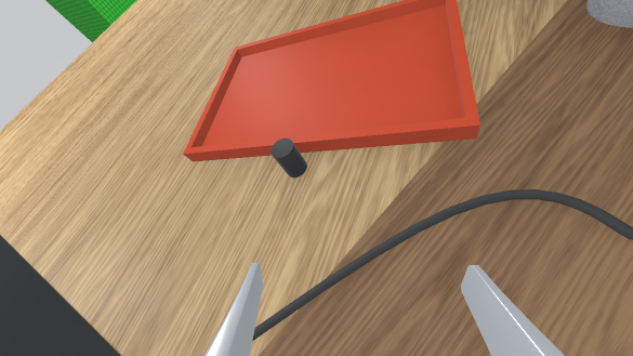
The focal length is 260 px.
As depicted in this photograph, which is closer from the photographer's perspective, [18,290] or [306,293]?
[306,293]

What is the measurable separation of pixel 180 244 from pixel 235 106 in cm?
15.4

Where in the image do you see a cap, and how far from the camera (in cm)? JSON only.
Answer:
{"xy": [289, 157], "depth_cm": 19.2}

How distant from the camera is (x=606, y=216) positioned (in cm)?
12.9

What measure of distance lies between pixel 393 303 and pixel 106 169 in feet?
1.179

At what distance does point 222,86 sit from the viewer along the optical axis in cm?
30.6

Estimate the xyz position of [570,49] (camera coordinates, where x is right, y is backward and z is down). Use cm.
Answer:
(17.9, -18.8, -9.1)

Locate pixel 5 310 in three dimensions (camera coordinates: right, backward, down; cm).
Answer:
(-169.9, -141.0, 72.2)

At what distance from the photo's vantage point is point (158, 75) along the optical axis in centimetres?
41.4

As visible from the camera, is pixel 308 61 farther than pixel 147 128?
No

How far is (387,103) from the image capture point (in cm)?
21.6

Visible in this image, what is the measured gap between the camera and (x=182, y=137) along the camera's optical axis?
0.300m

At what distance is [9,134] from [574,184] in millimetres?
851

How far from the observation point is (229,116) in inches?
11.16

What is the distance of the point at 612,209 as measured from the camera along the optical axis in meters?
0.134

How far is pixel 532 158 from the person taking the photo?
160 mm

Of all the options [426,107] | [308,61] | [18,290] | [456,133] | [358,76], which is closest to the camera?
[456,133]

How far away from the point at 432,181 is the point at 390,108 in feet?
0.236

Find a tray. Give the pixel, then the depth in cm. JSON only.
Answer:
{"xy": [345, 84], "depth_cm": 24.6}
